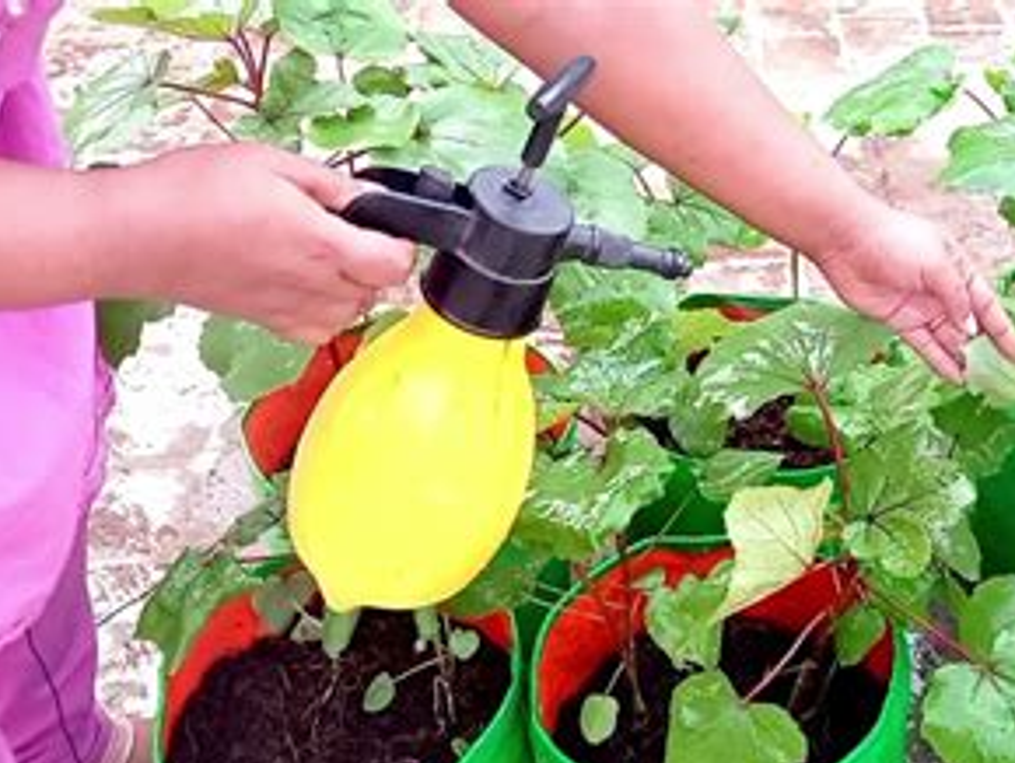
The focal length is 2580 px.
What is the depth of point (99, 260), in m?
1.254
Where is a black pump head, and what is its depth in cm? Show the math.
Position in the image: (502, 229)
Edge pixels: (351, 222), (680, 253)
Size in the image = sqrt((680 - 351)^2 + (253 - 222)^2) = 330 px
True size: about 16.0 cm
Distance from the camera = focal length * true size / size in the image = 2580 * 16.0 / 330 = 125.1 cm
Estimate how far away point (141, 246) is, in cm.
125.1
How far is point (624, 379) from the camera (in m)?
1.681
